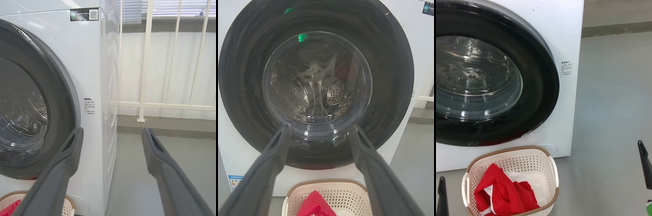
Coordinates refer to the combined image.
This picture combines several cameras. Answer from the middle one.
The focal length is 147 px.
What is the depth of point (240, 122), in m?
0.399
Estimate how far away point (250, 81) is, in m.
0.371
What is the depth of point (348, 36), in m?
0.339
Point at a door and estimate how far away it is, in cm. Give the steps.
Pixel: (241, 89)
Endpoints: (219, 84), (412, 84)
Span in pixels = 412 - 219 = 193 px
Physical span ≈ 48.2 cm
Depth = focal length * physical span / span in pixels = 147 * 48.2 / 193 = 36.7 cm
